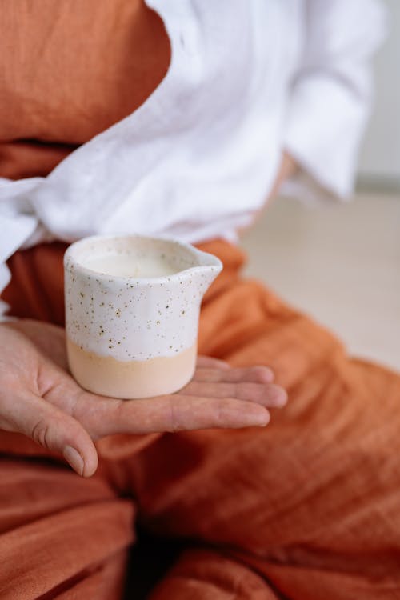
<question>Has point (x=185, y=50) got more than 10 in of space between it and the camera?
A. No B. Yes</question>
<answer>B</answer>
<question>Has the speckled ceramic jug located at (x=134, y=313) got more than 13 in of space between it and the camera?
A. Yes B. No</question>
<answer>A</answer>
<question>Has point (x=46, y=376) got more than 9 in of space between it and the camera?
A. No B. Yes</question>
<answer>B</answer>
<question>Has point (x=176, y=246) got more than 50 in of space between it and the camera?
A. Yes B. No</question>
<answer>B</answer>
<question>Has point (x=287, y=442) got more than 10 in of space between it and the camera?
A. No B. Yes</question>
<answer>B</answer>
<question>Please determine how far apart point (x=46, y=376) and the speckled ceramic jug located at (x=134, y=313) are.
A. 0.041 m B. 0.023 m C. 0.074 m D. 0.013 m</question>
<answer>C</answer>
